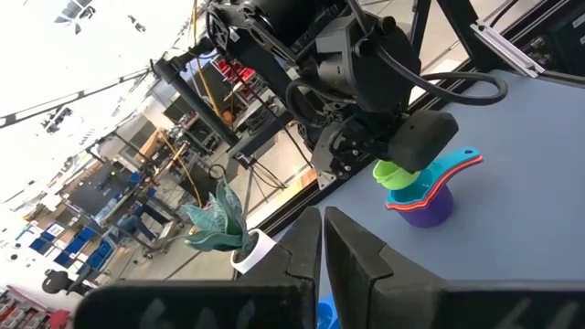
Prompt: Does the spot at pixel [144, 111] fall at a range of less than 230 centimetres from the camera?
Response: Nope

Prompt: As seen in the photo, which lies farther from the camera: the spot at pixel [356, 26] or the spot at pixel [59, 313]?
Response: spot at pixel [59, 313]

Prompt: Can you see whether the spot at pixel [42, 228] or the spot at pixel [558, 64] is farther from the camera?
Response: spot at pixel [42, 228]

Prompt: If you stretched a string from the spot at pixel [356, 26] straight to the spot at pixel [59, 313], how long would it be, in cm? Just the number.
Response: 605

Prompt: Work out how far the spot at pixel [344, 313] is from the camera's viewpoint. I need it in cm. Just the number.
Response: 8

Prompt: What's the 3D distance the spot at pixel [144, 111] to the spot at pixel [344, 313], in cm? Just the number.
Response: 513

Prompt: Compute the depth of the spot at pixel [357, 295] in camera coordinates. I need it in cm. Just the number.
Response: 7

